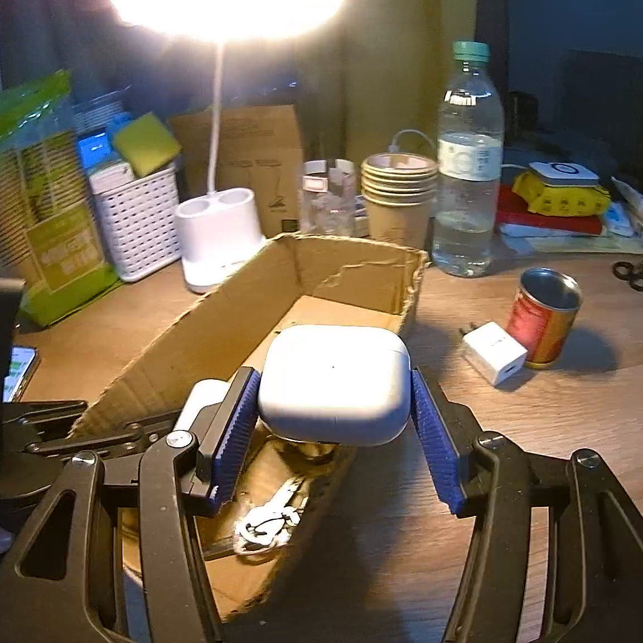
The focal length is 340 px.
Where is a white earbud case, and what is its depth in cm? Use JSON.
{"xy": [334, 364], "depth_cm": 11.0}
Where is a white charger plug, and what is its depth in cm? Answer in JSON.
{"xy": [496, 353], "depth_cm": 23.0}
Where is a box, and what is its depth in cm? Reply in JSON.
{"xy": [339, 264], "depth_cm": 29.6}
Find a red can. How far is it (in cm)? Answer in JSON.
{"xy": [546, 317], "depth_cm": 21.2}
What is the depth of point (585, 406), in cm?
19.8
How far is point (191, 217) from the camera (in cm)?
33.8
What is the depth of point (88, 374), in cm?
24.6
